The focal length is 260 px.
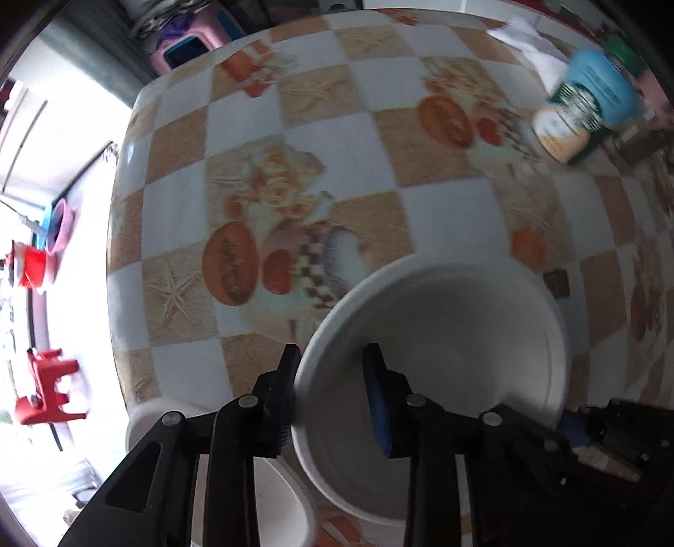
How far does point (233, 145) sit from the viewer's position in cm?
17.0

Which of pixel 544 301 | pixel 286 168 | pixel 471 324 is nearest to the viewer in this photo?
pixel 544 301

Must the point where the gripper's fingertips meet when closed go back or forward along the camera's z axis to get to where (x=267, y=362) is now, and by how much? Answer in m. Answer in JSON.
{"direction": "forward", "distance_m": 0.035}

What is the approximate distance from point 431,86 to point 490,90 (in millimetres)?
56

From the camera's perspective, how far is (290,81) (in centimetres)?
16.9

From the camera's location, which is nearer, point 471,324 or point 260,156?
point 471,324

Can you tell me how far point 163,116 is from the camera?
0.191m

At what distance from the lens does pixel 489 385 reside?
12.3cm

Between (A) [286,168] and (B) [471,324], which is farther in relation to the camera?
(A) [286,168]

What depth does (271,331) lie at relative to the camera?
0.166m

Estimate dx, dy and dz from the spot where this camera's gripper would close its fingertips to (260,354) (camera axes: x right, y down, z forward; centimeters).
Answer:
(-4.7, 1.0, 3.7)

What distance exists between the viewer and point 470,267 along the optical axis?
0.318 ft

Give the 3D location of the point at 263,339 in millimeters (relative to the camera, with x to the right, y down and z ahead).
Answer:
(-45, 35, 167)

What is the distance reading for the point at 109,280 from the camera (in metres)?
0.188

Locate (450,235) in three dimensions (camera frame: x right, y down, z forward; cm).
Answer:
(7.4, -3.2, 14.7)

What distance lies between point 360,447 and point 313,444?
0.029 m

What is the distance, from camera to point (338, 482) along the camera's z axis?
9.6cm

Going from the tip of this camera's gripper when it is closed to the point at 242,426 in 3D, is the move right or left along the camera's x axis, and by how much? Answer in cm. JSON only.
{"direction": "left", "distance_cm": 2.6}

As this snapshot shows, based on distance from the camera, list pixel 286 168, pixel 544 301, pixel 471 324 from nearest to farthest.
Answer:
1. pixel 544 301
2. pixel 471 324
3. pixel 286 168

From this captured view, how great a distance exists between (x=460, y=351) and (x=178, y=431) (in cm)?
14.0

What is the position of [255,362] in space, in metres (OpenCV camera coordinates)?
(-0.051, 0.052, 0.167)

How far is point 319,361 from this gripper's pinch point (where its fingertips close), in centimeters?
3.0

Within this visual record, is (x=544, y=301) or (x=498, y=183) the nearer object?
(x=544, y=301)

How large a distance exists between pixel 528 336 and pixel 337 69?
9.34 inches

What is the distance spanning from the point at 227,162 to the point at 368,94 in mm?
120

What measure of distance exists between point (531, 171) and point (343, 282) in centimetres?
16.7

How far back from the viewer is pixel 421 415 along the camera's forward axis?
7.0cm
